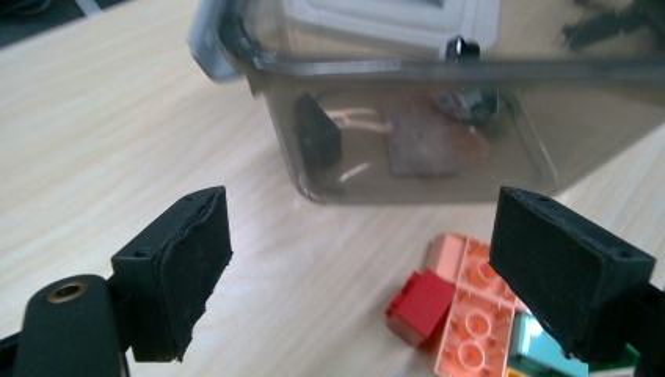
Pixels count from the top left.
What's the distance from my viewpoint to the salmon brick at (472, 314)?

about 18.2cm

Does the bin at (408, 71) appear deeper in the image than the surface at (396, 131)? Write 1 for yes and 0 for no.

0

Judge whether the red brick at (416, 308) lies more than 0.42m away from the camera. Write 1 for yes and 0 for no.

0

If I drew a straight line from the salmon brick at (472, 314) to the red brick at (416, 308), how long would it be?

about 3.4cm

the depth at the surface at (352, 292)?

about 20.8cm

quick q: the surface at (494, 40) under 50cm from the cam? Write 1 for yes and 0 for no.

1

